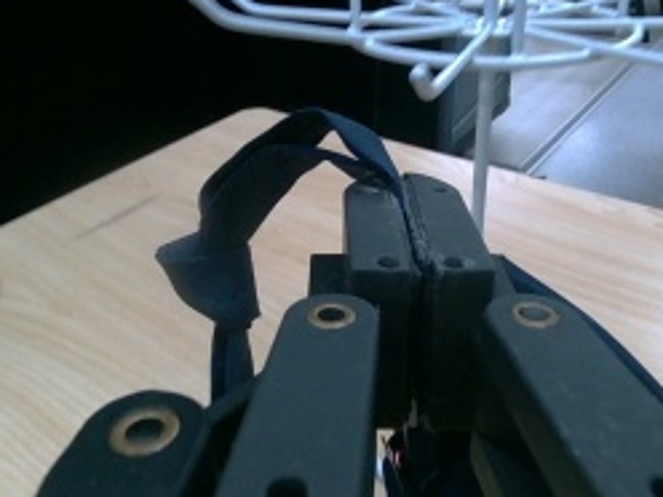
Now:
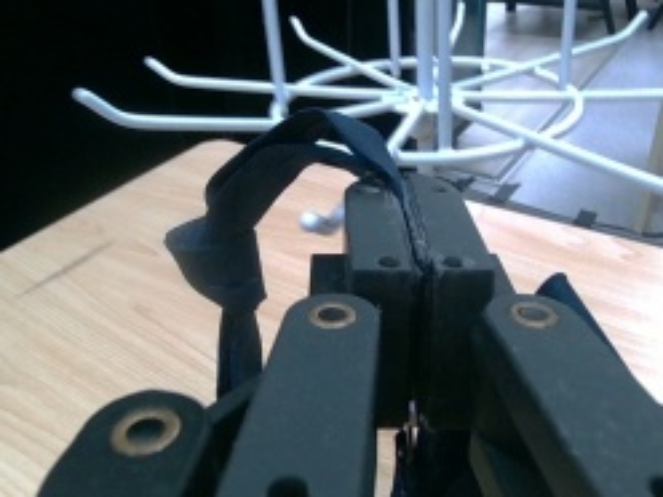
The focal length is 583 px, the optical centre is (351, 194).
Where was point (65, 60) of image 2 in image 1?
[106, 33]
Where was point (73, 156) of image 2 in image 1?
[109, 128]
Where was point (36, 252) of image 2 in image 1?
[86, 202]
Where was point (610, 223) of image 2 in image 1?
hidden
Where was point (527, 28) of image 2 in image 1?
hidden
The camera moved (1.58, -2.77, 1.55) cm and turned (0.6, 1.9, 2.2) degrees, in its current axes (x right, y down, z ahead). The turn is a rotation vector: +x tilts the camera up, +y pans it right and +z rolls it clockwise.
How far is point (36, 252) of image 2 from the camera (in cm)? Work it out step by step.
Same point in image 1: (86, 202)
Lens distortion: small
Without the rotation = (86, 202) rotated by (-0.6, -1.9, -2.2) degrees = (63, 219)
Disparity in y = 219 − 252 = -33 px
Pixels from centre = 219 − 194 = 25 px
Depth = (focal length × move down − pixels from centre × move ahead) ÷ disparity = (583 × (-2.77) − 25 × 1.55) ÷ (-33) = (-1614.91 − 38.75) ÷ (-33) = -1653.66 ÷ (-33) = 50.1 cm
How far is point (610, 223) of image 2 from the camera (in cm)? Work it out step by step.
Same point in image 1: hidden, so can't triangulate
Depth ≈ 162.1 cm
